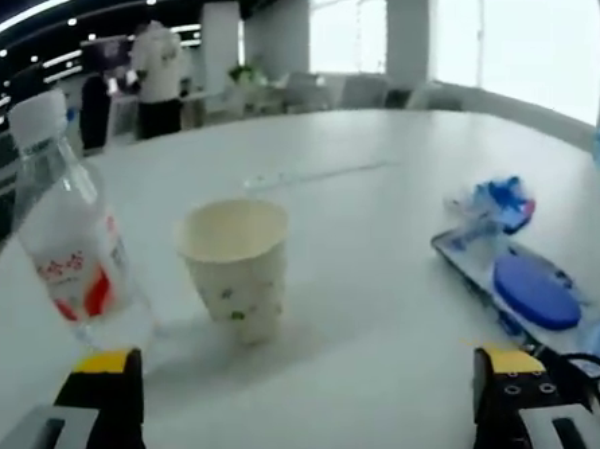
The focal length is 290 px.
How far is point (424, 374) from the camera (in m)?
0.155
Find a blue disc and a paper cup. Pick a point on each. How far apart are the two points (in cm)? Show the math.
Blue disc: pixel (529, 288), depth ≈ 19.5 cm
Paper cup: pixel (230, 243), depth ≈ 18.0 cm
Difference in the image plane ≈ 25.2 cm
Depth difference = 19.5 − 18.0 = 1.5 cm
Distance = √(difference in the image plane² + depth difference²) = √(25.2² + 1.5²) = 25.2 cm
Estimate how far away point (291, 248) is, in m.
0.280
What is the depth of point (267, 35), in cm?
492.4
